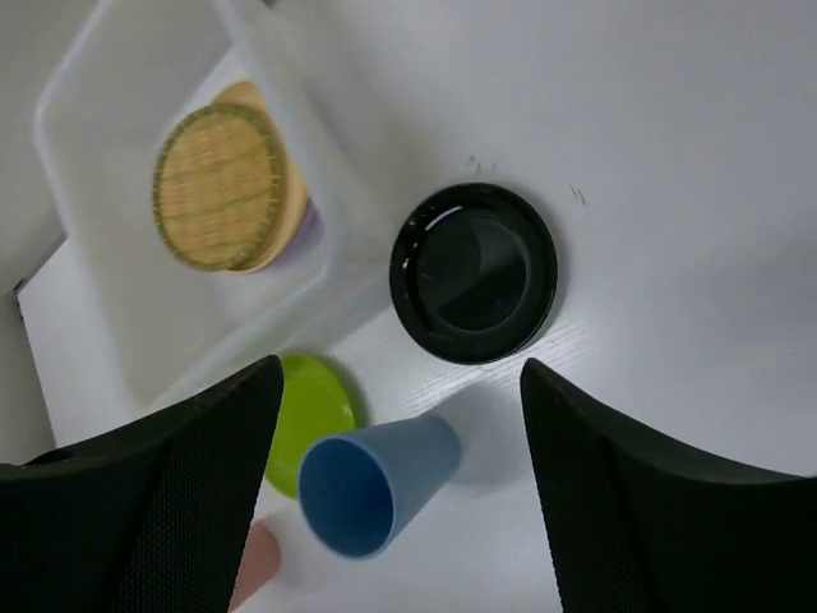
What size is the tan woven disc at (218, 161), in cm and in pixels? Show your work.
Real span: about 17.4 cm
Edge pixels: (218, 104), (218, 268)
Apparent span = 268 - 104 = 164 px
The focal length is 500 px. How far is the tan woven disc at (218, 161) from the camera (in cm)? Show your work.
Depth = focal length * real span / apparent span = 500 * 17.4 / 164 = 53.0 cm
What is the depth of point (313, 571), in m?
0.524
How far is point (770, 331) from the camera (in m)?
0.326
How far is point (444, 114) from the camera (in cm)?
44.3
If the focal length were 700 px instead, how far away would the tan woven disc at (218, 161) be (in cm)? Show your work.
Depth = focal length * real span / apparent span = 700 * 17.4 / 164 = 74.3 cm
